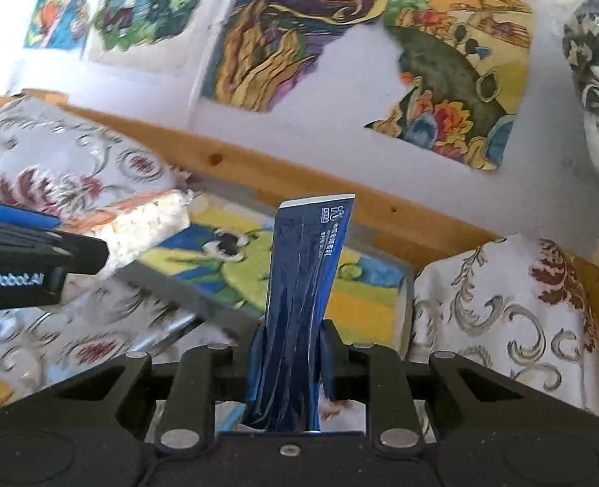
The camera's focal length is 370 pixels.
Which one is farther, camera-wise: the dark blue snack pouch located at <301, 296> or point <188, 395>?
The dark blue snack pouch located at <301, 296> is further away.
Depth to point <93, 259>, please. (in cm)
Depth: 16.2 centimetres.
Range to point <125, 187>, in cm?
Estimated at 46.3 centimetres.
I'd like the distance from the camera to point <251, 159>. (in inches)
Roughly 22.3 inches.
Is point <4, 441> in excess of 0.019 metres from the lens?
yep
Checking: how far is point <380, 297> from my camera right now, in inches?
I'd say 19.2 inches.
